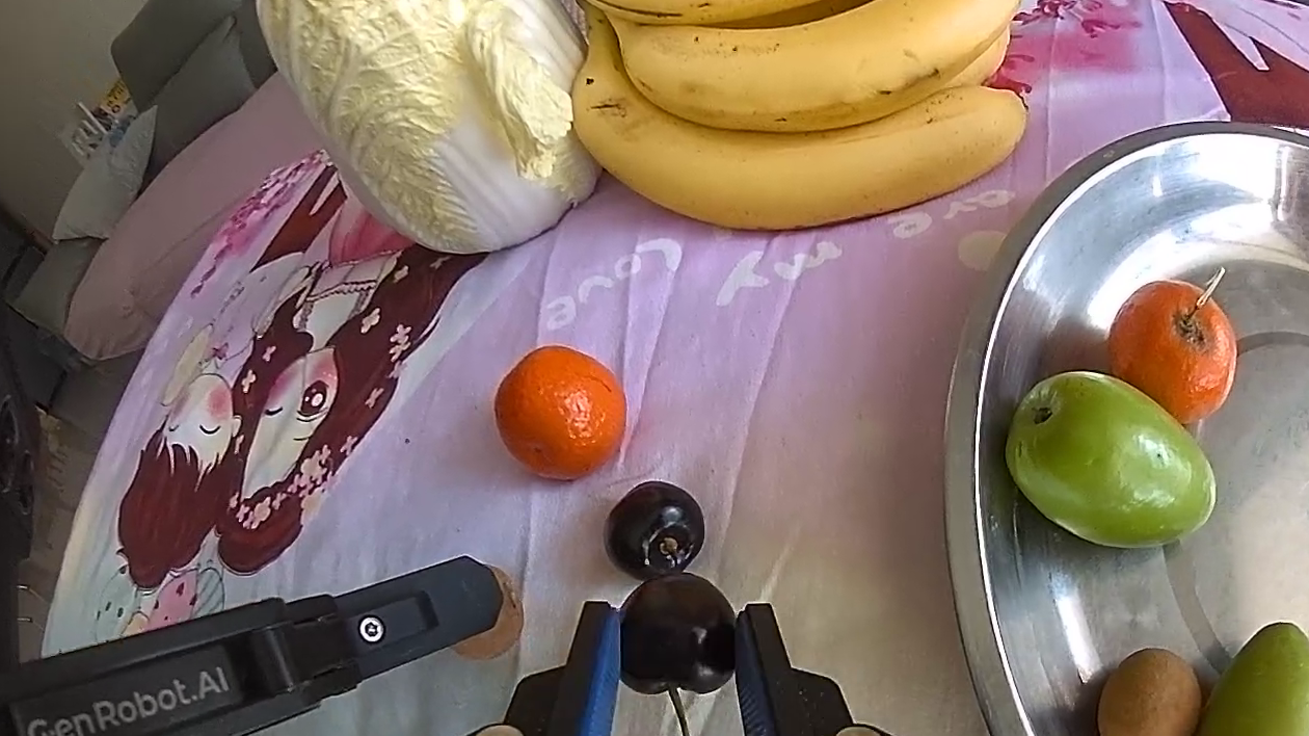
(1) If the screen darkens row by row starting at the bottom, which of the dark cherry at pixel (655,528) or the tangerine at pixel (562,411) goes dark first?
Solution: The dark cherry
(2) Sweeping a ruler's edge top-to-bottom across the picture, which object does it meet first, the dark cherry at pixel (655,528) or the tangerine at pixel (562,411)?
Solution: The tangerine
